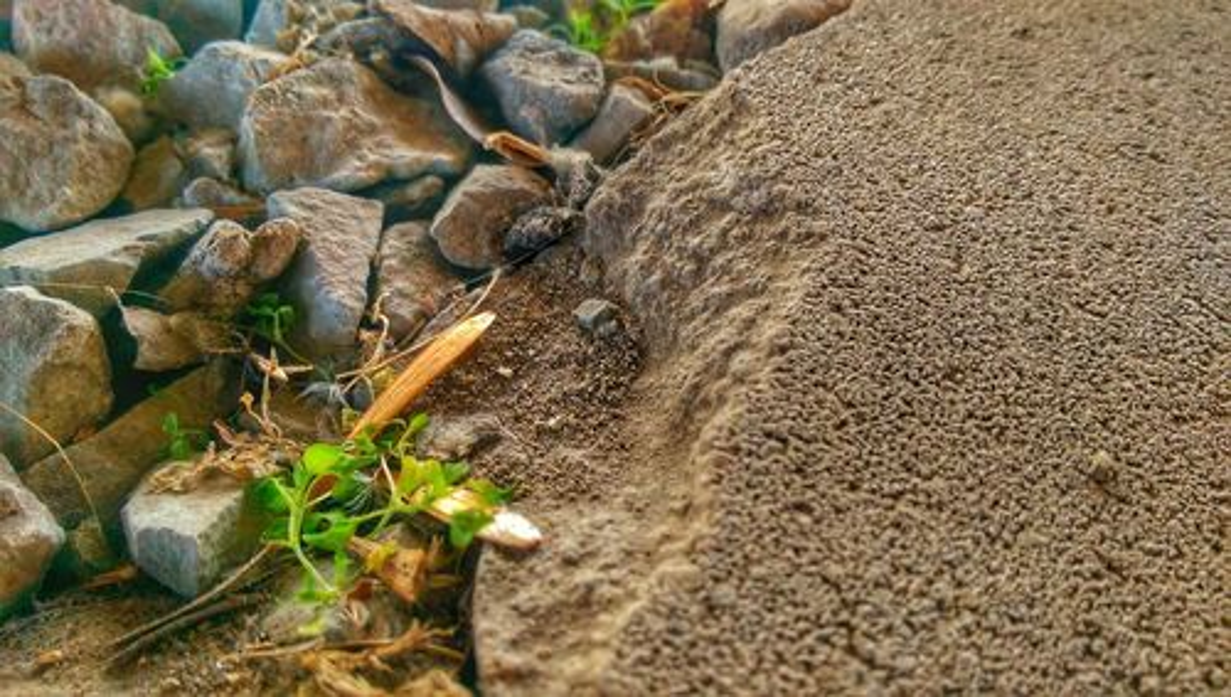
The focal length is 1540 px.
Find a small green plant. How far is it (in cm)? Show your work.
Position in the image: (365, 501)
Endpoints: (269, 525), (505, 491)
Size in the image = sqrt((505 - 269)^2 + (525 - 491)^2) = 238 px
True size: about 6.8 cm
Distance from the camera = focal length * true size / size in the image = 1540 * 6.8 / 238 = 44.0 cm
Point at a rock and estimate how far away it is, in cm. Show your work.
Position in the image: (343, 131)
Endpoints: (240, 129), (464, 136)
Size in the image = sqrt((464 - 240)^2 + (136 - 129)^2) = 224 px
True size: about 7.7 cm
Distance from the camera = focal length * true size / size in the image = 1540 * 7.7 / 224 = 52.9 cm
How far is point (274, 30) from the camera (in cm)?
56.6
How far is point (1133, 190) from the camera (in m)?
0.478
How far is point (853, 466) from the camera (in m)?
0.405
